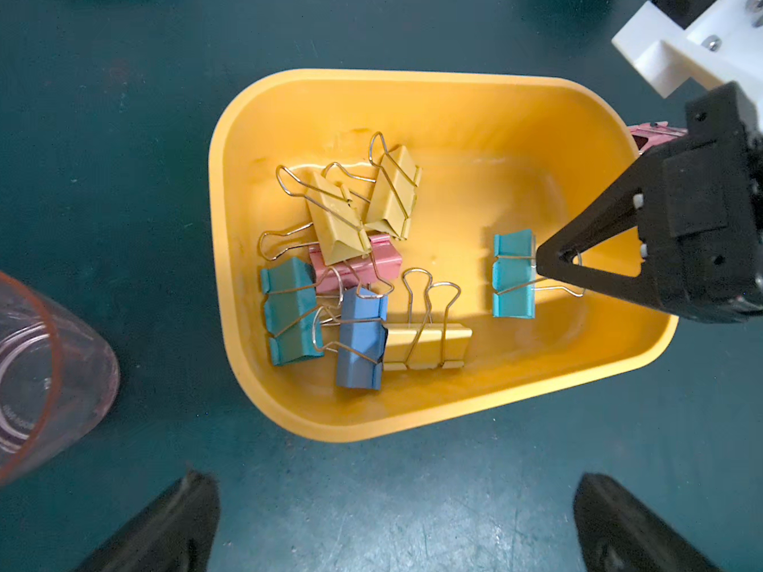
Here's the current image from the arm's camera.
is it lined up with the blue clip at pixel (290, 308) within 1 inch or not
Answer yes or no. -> No
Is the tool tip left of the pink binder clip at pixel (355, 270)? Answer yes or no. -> No
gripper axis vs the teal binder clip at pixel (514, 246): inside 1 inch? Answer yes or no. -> No
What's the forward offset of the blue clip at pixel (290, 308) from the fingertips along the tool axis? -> 4.4 inches
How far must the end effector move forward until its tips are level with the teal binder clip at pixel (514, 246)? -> 6.8 inches
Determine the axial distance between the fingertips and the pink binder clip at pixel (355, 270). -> 5.2 inches
